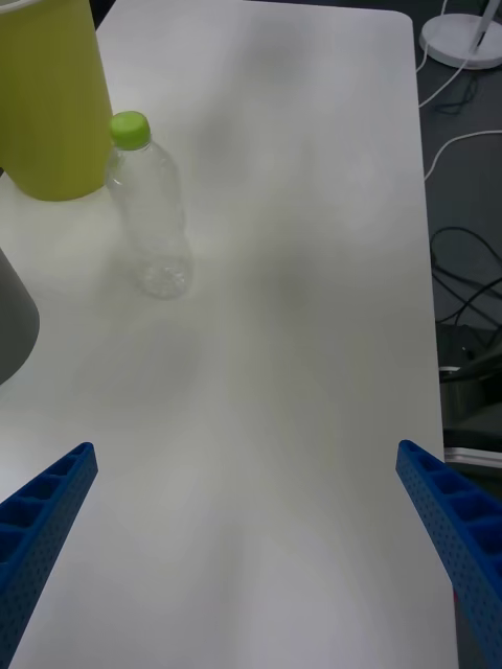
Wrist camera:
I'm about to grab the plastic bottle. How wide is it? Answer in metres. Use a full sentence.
In reality, the plastic bottle is 0.060 m wide.
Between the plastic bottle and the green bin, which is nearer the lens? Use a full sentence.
Of the green bin and the plastic bottle, the one in front from the camera's view is the plastic bottle.
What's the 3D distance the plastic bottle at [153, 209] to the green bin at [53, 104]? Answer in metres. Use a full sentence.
The distance of the plastic bottle from the green bin is about 0.211 m.
